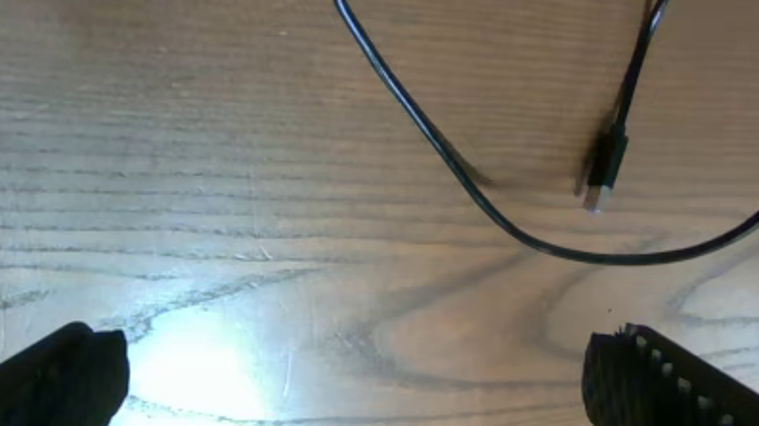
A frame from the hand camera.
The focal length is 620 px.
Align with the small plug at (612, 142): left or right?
Right.
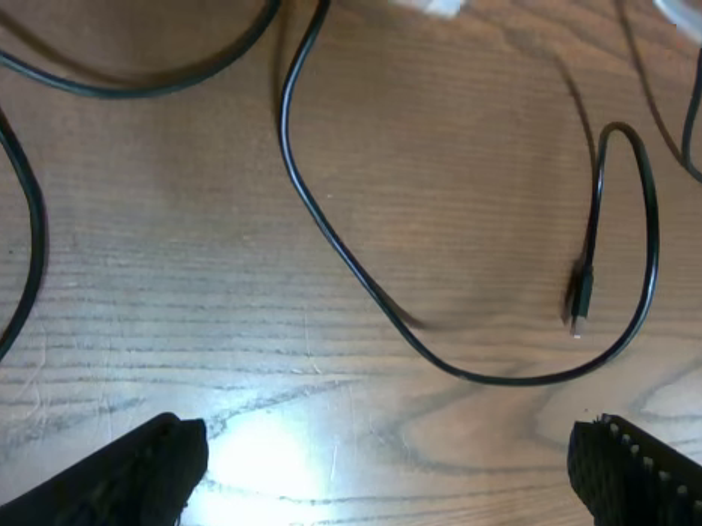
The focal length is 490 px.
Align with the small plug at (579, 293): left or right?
Right.
